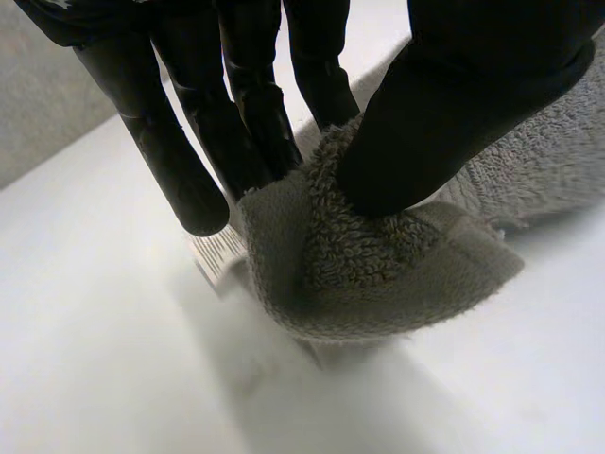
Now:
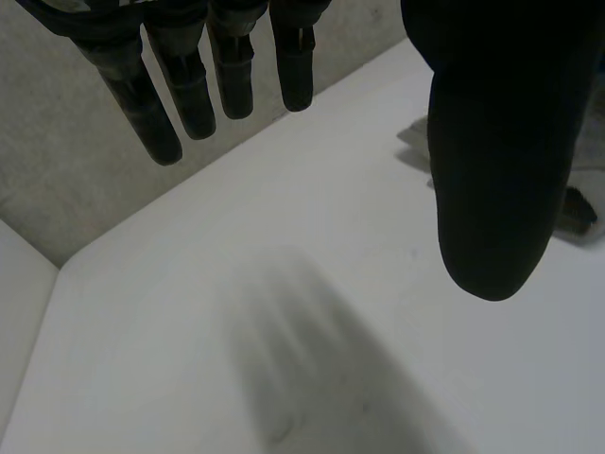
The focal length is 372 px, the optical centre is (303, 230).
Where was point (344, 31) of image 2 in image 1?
out of view
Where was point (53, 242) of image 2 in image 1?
out of view
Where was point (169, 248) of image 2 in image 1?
[90, 199]
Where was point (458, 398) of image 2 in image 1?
[444, 323]
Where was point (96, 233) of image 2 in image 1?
out of view
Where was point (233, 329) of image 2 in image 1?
[180, 279]
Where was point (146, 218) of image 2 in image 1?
[56, 169]
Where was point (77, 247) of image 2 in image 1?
out of view
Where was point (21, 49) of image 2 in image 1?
out of view
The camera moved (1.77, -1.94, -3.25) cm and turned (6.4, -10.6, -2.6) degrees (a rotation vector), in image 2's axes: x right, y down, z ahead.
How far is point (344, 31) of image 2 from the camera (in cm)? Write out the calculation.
Match in image 1: out of view, so can't triangulate
Depth ≈ 72.1 cm
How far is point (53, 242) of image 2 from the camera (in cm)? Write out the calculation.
Match in image 1: out of view, so can't triangulate
Depth ≈ 65.9 cm
